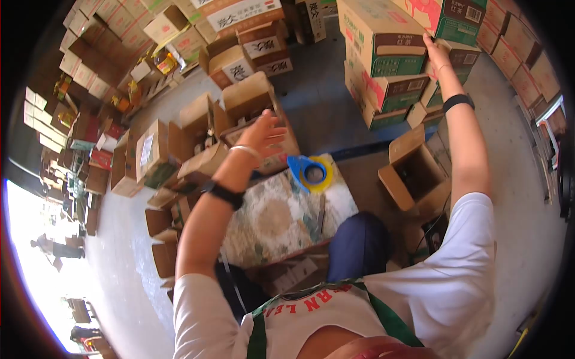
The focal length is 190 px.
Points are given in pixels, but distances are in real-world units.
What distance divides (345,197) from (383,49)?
0.500m

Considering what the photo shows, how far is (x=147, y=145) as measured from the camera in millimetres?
604

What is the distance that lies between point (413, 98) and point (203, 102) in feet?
2.606

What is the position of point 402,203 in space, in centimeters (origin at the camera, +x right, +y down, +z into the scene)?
(34.0, 8.4, 48.7)

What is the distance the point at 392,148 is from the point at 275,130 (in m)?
0.380

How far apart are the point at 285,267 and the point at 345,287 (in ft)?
2.022

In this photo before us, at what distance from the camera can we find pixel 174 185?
2.270 feet

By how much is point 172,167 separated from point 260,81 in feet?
1.551

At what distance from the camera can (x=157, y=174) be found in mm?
590

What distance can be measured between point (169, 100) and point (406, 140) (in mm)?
2017

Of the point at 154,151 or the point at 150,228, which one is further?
the point at 150,228

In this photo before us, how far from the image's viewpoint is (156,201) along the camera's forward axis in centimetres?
70.0

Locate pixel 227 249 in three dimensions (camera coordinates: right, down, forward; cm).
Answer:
(-26.3, 30.1, 69.1)

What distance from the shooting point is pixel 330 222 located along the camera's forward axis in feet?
2.074

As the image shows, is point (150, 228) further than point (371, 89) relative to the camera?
Yes

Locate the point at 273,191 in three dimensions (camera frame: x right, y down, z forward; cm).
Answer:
(-6.9, 5.9, 70.9)

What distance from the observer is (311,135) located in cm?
84.5

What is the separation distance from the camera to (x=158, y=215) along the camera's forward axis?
2.405 ft

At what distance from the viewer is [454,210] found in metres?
0.189

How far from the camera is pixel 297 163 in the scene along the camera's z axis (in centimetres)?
65.8
